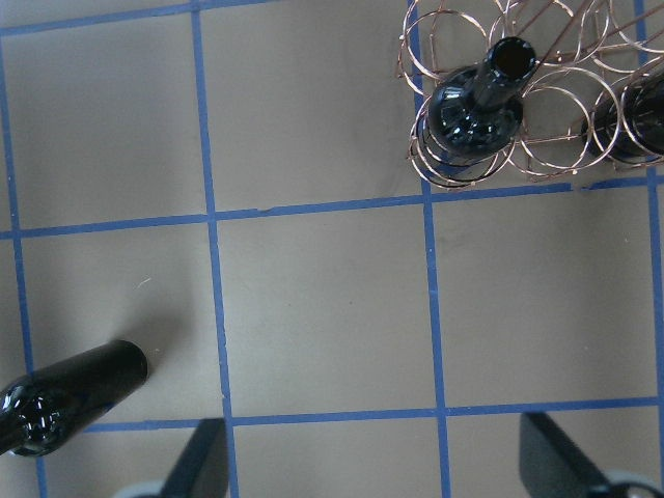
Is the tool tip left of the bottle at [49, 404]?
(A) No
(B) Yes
(A) No
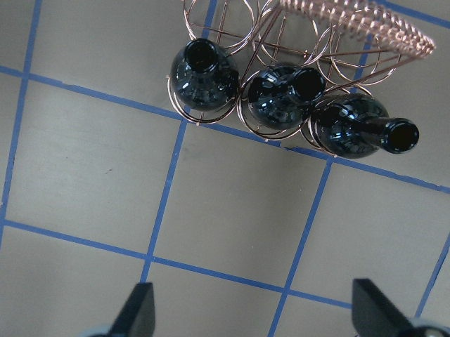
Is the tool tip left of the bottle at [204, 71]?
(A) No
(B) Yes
(A) No
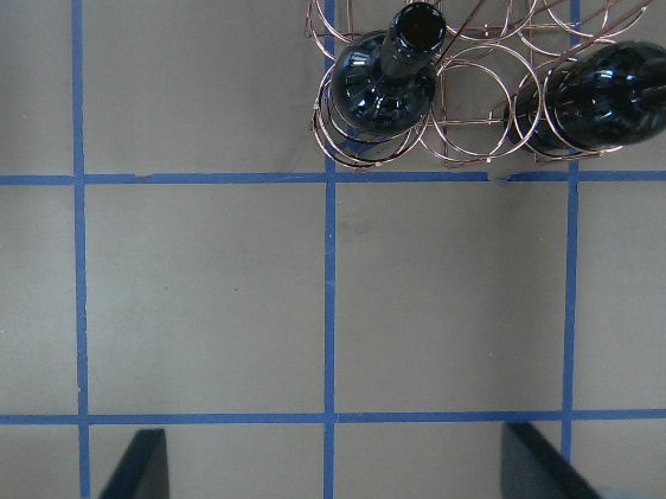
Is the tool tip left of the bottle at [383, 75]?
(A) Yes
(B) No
(A) Yes
